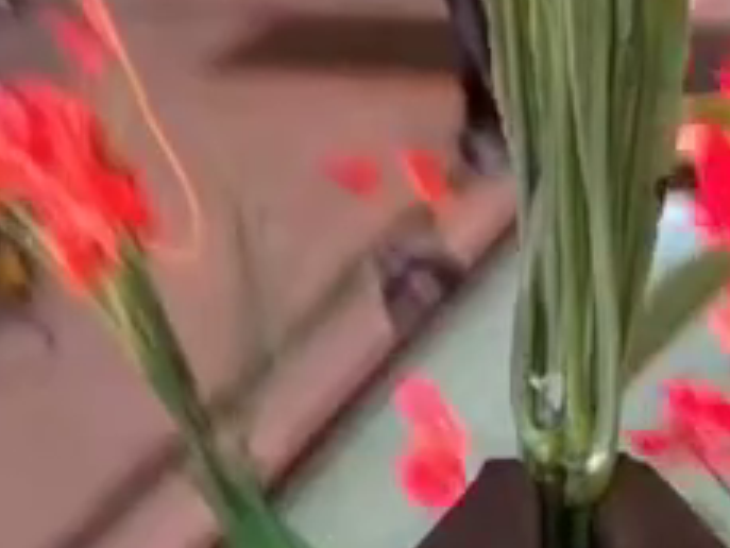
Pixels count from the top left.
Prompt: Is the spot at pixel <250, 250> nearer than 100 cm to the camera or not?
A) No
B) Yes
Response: A

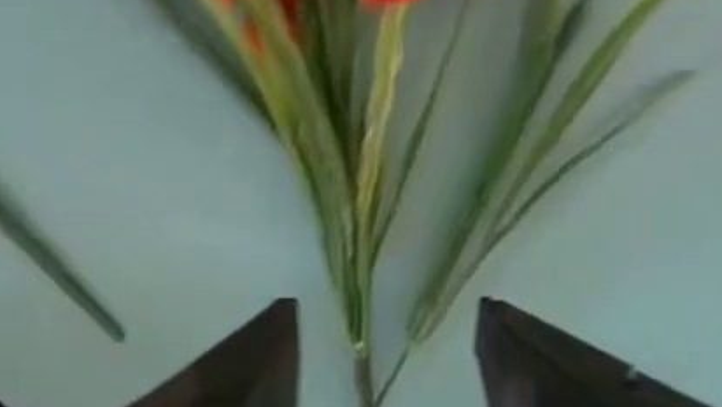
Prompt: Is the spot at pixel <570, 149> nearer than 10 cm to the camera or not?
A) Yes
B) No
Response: B

